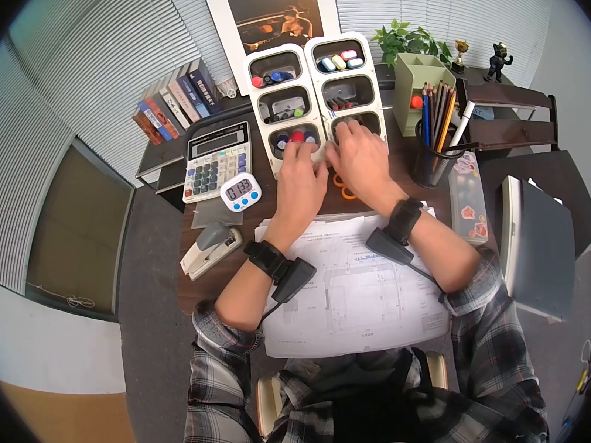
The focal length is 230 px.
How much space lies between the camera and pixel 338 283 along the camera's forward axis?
0.312 m

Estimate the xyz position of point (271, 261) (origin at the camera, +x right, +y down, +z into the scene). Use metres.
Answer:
(-0.032, 0.053, 0.295)

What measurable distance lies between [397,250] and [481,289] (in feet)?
0.434

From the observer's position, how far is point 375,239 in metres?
0.296

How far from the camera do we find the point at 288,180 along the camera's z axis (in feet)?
1.023

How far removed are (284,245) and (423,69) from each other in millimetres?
362

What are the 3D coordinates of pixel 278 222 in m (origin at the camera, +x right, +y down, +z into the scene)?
(-0.024, 0.002, 0.314)

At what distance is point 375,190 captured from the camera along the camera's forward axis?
0.952 feet

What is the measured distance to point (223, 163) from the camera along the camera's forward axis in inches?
16.98

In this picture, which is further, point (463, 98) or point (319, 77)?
point (463, 98)

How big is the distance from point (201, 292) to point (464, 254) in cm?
41.9

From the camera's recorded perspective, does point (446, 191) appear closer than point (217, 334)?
No

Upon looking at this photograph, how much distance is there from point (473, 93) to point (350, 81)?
0.402 m

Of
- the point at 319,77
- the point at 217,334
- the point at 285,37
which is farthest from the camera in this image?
the point at 285,37

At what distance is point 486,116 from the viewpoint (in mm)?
724

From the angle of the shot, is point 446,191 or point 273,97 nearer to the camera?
point 446,191

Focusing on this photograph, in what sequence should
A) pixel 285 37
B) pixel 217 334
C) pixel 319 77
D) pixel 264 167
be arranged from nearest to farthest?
pixel 217 334 < pixel 319 77 < pixel 264 167 < pixel 285 37

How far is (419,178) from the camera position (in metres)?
0.341

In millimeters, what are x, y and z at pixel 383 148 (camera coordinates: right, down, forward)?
(127, -105, 301)

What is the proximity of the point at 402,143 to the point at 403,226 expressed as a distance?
21.9 cm

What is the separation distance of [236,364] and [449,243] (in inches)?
12.84

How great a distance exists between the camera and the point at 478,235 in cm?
27.1

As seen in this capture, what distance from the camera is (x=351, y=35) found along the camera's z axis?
10.05 inches
